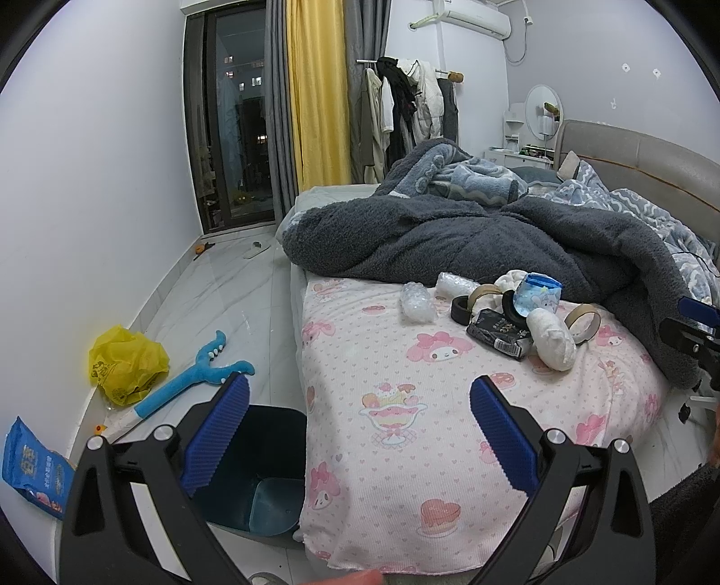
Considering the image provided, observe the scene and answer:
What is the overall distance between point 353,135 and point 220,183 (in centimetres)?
119.6

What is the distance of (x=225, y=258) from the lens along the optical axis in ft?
5.88

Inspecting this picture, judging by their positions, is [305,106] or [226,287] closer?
[226,287]

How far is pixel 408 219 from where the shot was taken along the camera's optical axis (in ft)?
1.44

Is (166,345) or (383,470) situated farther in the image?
(166,345)

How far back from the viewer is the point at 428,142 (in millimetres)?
662

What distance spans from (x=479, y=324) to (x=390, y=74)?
196.9cm

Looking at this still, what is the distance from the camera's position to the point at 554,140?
5.186 ft

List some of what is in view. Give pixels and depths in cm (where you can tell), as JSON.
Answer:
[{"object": "dark blue bin", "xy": [252, 468], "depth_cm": 51.8}, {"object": "blue toy", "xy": [198, 374], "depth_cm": 80.7}, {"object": "yellow bag", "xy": [126, 365], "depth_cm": 68.7}, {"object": "black wrapper", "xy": [500, 333], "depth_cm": 27.4}, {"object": "clothes rack", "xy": [405, 104], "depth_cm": 158.8}, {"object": "blue snack packet", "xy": [32, 468]}]

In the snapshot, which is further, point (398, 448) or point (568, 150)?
point (568, 150)

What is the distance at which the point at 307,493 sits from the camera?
224 mm

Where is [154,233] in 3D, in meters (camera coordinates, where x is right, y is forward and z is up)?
(-1.215, 1.290, 0.388)

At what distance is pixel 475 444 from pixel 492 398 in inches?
5.19

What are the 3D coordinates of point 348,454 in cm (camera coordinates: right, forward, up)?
(-0.8, 20.6, -13.0)

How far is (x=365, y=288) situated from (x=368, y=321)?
0.09m

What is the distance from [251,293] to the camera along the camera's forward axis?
1336 mm

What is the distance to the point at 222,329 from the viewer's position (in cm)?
108.8

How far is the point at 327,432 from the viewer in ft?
0.78
